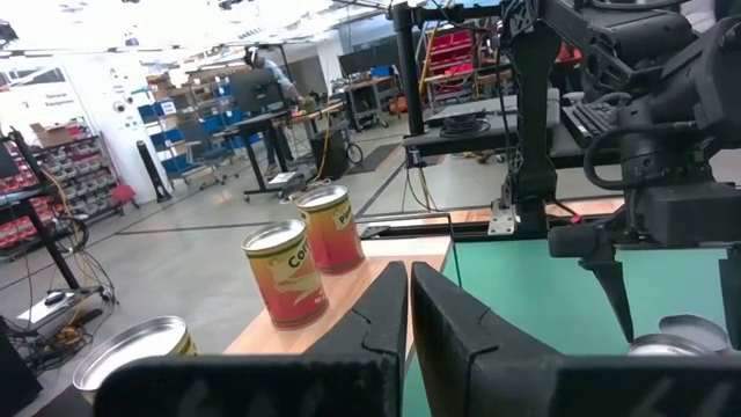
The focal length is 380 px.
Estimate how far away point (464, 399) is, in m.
0.06
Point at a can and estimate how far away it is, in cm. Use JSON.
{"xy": [276, 247], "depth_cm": 36.3}
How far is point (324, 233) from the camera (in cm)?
46.4
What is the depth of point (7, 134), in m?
2.41
